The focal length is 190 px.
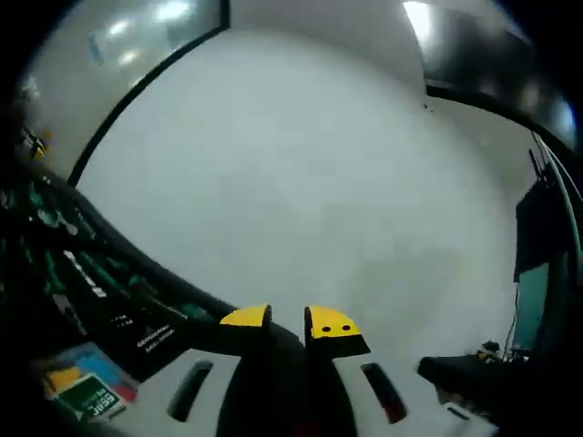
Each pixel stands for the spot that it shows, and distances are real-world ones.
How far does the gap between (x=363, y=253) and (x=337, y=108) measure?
0.693 meters

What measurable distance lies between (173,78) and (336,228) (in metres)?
1.201

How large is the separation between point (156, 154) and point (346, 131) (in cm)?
83.7

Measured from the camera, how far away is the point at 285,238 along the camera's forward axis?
625 mm

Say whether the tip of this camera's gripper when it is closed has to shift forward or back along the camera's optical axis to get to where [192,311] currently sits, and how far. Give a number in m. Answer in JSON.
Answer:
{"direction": "forward", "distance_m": 0.139}

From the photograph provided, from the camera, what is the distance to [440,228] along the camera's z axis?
29.29 inches

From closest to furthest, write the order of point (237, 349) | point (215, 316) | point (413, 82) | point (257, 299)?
1. point (237, 349)
2. point (215, 316)
3. point (257, 299)
4. point (413, 82)

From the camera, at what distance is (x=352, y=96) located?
0.880m

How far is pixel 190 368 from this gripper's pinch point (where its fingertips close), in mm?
94

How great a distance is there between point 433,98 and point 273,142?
162.5 centimetres

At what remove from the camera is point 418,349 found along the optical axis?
0.564 m

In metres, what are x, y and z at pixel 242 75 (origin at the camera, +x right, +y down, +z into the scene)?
(-0.248, -0.774, 0.809)

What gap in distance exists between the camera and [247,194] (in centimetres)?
64.5

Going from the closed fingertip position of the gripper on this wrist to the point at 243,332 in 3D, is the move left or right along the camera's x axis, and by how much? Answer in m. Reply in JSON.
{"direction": "left", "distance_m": 0.031}

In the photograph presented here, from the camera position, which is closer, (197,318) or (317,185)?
(197,318)

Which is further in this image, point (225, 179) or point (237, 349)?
point (225, 179)

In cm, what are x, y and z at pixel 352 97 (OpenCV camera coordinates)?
(34.9, -66.6, 87.2)

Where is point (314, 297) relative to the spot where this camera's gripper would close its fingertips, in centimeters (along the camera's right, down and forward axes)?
(7.3, 20.0, 45.8)

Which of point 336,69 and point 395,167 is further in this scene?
point 336,69

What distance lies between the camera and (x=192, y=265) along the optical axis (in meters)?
0.557

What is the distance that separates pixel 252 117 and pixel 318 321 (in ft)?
2.705

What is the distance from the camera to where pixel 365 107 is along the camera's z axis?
0.866m

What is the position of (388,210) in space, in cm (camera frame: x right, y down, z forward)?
(40.6, -3.2, 71.3)

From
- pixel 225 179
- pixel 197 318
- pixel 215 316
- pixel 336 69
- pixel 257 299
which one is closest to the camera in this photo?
pixel 197 318

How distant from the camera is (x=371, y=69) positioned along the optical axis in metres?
1.027

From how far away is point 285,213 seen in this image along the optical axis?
0.647 meters

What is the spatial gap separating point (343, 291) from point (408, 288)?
0.304 m
